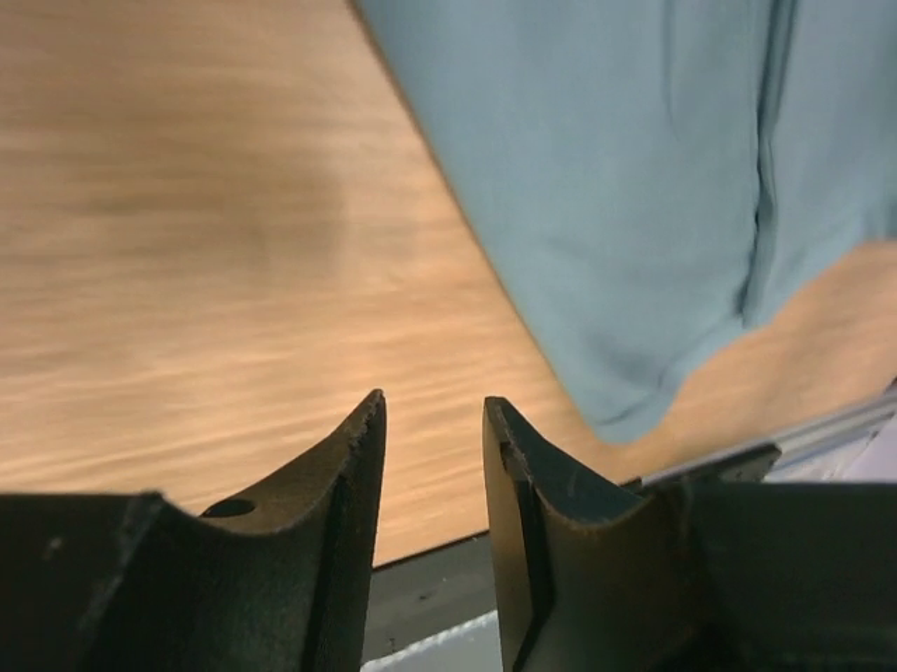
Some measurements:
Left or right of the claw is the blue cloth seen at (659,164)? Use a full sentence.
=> Compared with the jaws, the blue cloth seen at (659,164) is off to the right.
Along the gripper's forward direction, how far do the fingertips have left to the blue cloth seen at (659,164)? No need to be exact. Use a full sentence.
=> Ignoring sideways offset, the blue cloth seen at (659,164) is ahead of the fingertips along the gripper's axis by 10 cm.
